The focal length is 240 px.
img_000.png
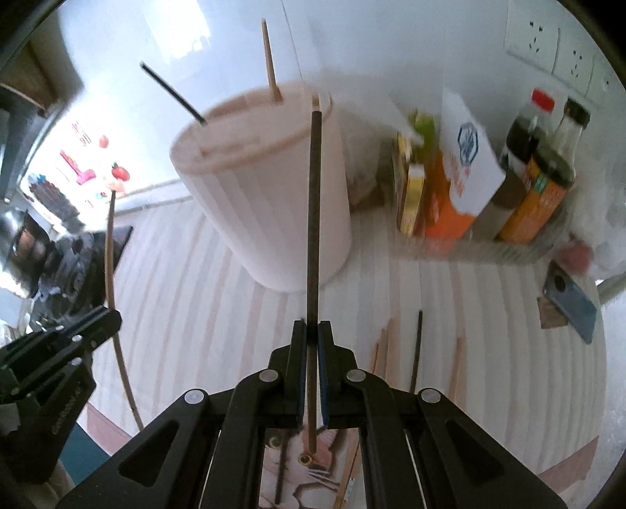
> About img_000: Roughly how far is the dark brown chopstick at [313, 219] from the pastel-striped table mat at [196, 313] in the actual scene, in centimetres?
23.9 cm.
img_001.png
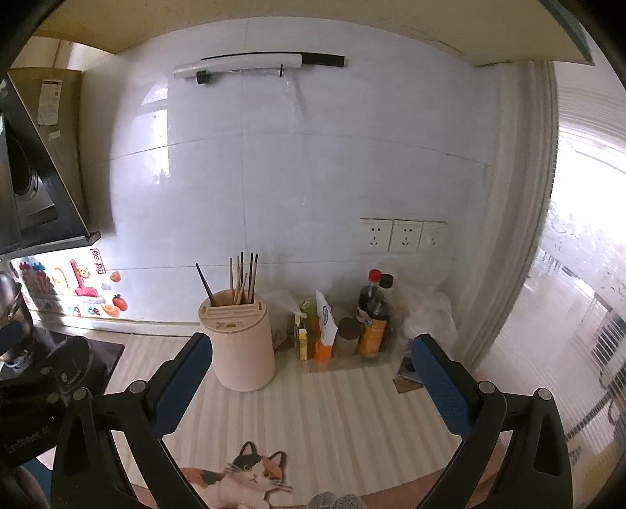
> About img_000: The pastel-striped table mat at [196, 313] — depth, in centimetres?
27.6 cm.
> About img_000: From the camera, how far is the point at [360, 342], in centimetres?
22.9 cm.
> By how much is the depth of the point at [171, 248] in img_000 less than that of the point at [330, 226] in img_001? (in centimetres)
17.6 cm.
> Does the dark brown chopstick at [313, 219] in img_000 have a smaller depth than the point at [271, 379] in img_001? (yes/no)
Yes.
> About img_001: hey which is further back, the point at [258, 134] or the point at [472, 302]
The point at [472, 302].
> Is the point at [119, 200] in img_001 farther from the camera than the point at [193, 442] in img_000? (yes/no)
Yes.
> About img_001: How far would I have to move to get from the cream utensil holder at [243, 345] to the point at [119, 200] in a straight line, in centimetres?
42.8 cm.
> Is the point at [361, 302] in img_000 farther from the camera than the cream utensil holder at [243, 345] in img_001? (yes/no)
No.
